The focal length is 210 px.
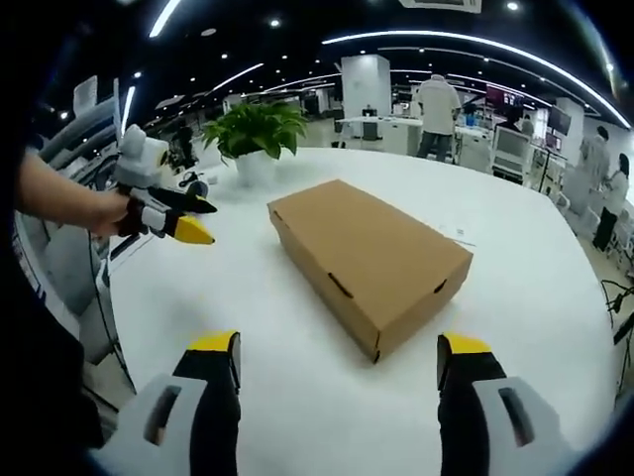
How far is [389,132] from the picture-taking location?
8.928ft

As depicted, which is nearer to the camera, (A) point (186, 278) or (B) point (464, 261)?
(B) point (464, 261)

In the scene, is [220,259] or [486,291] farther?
[220,259]

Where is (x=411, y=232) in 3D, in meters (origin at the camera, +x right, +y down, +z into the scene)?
(0.099, -0.012, 0.252)

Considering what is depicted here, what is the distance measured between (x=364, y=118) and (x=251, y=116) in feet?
11.374

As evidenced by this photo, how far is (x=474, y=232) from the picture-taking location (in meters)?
0.390

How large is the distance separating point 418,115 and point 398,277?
5.678 m

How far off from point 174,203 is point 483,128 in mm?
6093

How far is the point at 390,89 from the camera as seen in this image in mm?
4543

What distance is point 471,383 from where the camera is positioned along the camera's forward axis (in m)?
0.054

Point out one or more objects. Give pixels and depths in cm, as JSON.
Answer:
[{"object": "plant", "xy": [259, 134], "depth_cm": 56.0}, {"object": "shoe box", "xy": [371, 259], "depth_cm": 21.9}]

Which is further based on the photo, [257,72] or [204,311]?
[257,72]

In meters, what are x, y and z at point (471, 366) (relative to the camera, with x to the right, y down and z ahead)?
(0.060, 0.054, 0.065)

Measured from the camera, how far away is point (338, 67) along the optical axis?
14.176 ft

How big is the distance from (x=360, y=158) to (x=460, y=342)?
0.903 m

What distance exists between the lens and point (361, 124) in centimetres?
446.4

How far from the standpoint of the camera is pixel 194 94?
3998 mm

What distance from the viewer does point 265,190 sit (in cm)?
65.4
